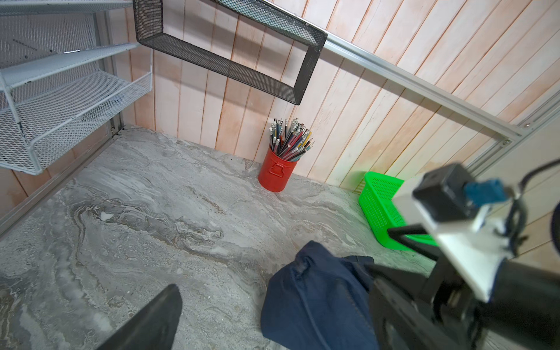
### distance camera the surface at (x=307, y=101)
58.4 cm

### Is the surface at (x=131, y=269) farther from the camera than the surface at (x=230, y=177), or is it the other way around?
The surface at (x=230, y=177)

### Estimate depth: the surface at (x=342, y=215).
63.2 cm

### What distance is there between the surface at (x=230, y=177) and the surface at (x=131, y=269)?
30.5 cm

